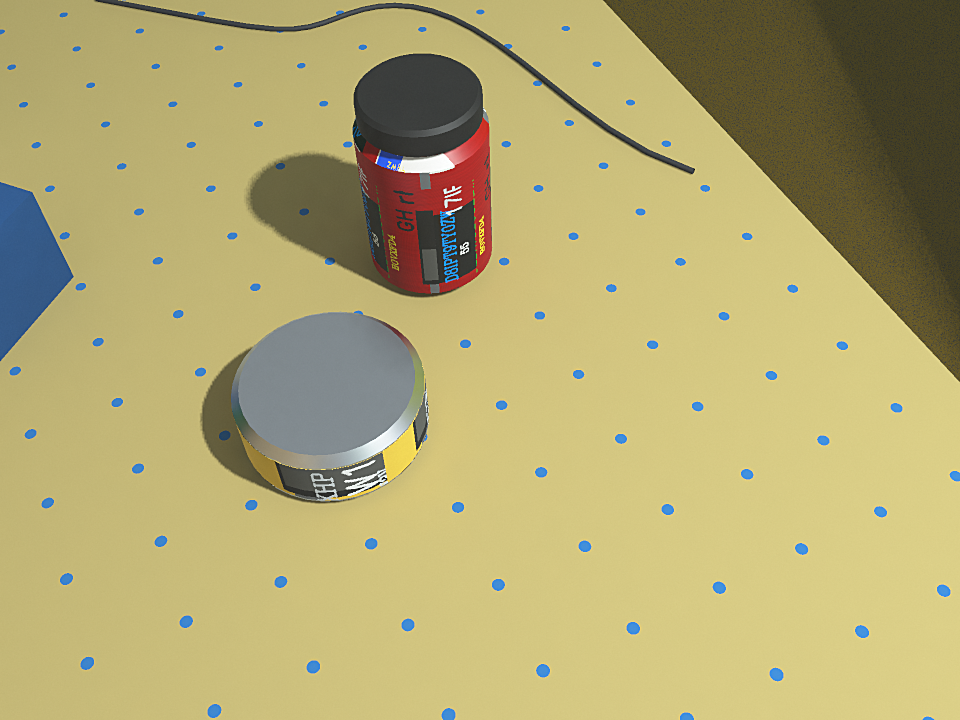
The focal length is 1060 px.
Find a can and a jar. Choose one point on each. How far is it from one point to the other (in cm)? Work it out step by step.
Can: at (331, 405), depth ≈ 45.4 cm
Jar: at (424, 171), depth ≈ 46.6 cm
Offset in the image plane ≈ 10.9 cm
Depth offset = 46.6 - 45.4 = 1.2 cm
Total distance = sqrt(offset in the image plane^2 + depth offset^2) = sqrt(10.9^2 + 1.2^2) = 11.0 cm
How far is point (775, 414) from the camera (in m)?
0.487
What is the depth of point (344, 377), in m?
0.463
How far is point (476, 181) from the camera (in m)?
0.487
